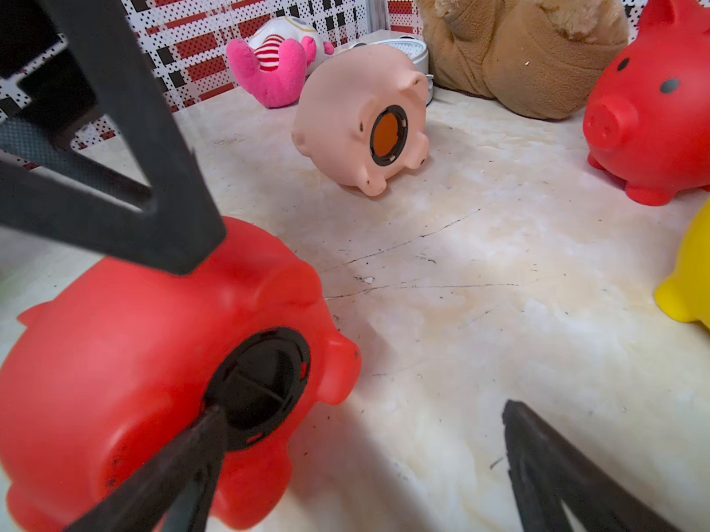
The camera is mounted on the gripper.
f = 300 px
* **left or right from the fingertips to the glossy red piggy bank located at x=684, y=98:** right
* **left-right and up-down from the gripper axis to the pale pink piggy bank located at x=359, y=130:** 0.3 cm left; 7.1 cm up
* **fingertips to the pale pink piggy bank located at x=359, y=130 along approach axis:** 16.6 cm
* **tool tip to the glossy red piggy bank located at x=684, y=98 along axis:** 13.5 cm
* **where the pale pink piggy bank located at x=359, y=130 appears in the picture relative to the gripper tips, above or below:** above
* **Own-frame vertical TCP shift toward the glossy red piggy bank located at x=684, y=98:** up
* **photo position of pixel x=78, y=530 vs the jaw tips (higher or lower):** lower
